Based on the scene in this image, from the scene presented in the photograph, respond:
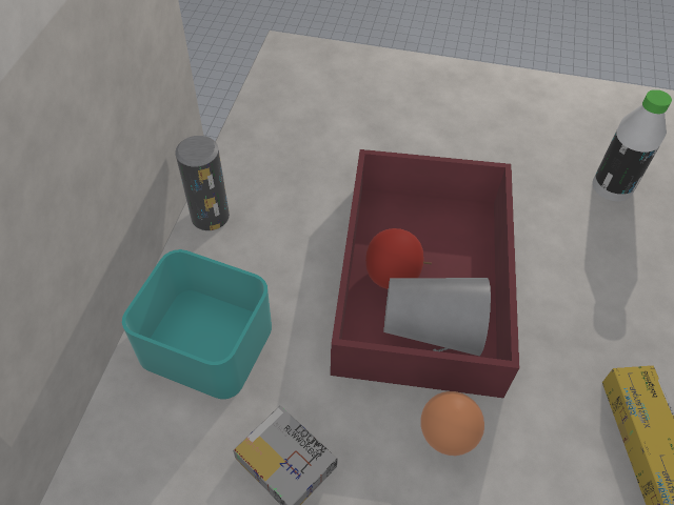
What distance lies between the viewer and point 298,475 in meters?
0.689

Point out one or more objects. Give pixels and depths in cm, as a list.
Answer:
- bottle (633,147): 87.9 cm
- bin (199,323): 82.0 cm
- cup (440,311): 74.7 cm
- box (285,458): 69.9 cm

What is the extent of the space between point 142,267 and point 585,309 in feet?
2.615

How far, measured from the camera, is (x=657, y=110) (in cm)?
84.2

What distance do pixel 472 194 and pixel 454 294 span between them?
9.09 inches

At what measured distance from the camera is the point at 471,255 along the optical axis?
892mm

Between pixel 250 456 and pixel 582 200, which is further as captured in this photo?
pixel 582 200

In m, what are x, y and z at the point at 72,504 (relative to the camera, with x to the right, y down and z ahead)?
(-0.277, 0.264, 0.691)

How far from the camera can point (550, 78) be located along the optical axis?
1.115 metres

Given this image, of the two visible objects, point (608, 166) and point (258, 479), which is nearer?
point (258, 479)

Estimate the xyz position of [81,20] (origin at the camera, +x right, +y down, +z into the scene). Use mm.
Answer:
(-346, -315, 896)

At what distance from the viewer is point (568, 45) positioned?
241.7 cm

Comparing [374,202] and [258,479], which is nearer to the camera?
[258,479]

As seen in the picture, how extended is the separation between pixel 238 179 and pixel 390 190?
21.9 centimetres

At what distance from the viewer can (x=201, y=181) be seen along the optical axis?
827mm

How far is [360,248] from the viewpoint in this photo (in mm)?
894

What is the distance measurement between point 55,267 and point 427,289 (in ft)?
1.785

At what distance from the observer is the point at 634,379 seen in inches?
29.61
